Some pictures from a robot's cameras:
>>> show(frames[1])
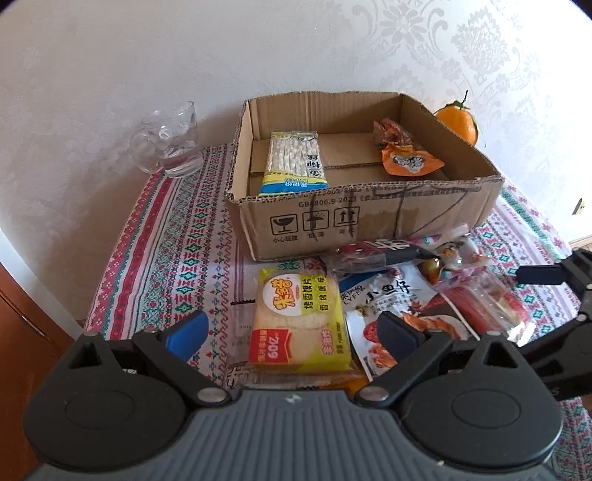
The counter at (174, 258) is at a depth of 25 centimeters.
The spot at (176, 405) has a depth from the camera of 5 centimeters.
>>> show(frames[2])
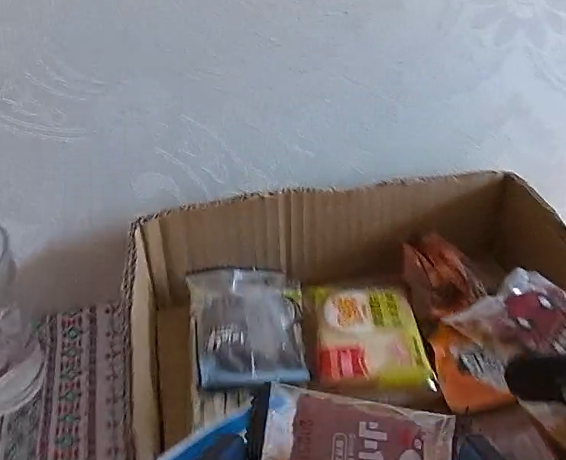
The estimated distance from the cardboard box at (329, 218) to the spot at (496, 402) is 15 centimeters.
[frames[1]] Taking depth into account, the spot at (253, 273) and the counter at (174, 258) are 9 centimeters apart.
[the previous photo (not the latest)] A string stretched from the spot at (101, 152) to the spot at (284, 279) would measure 44 centimeters.
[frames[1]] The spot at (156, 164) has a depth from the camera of 36 centimeters.
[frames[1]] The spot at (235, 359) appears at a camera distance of 18 centimeters.
